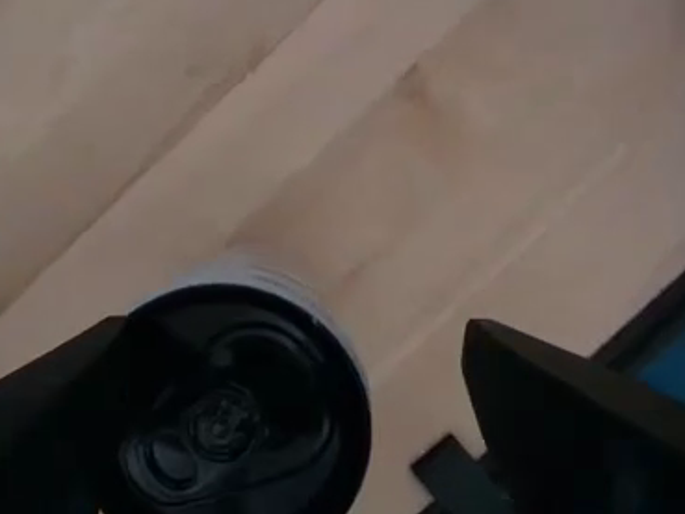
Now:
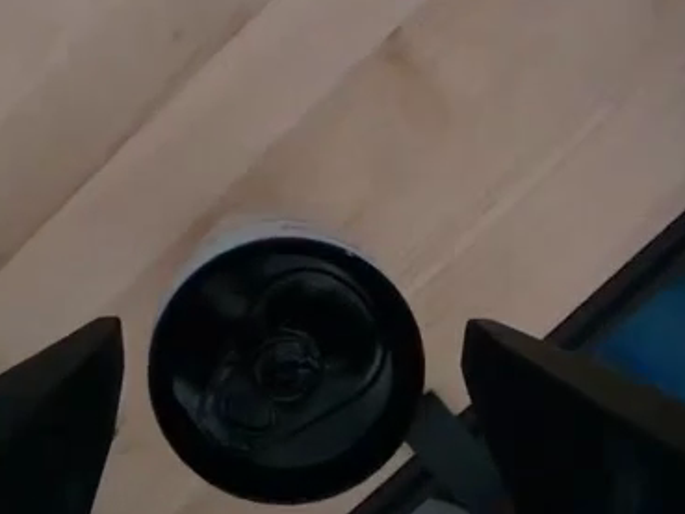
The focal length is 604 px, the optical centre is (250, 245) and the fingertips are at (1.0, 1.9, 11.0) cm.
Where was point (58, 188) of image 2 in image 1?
[66, 226]
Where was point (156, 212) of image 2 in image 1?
[165, 250]
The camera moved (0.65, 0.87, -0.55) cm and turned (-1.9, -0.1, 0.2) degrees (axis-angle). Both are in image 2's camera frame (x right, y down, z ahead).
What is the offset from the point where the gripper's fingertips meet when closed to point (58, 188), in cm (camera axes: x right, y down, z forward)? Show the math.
Same point in image 1: (66, 226)
Lens distortion: small
Without the rotation = (66, 226) rotated by (1.9, 0.1, -0.2) degrees = (67, 207)
Parallax in y = 207 − 188 = 19 px
Pixels from centre = 207 − 245 = -38 px
Depth = (focal length × move down − pixels from centre × move ahead) / parallax = (604 × 0.87 − (-38) × (-0.55)) / 19 = (525.48 − 20.9) / 19 = 504.58 / 19 = 26.6 cm
Right of the camera = (x − centre x) × depth / focal length = (58 − 250) × 26.6 / 604 = -8.5 cm
Down from the camera = (y − centre y) × depth / focal length = (188 − 245) × 26.6 / 604 = -2.5 cm
From the fingertips = (right, down, depth) − fingertips = (-8.5, -2.5, 26.6) − (1.0, 1.9, 11.0) = (-9.5, -4.4, 15.6) cm
Would the fingertips close on that exact spot? no
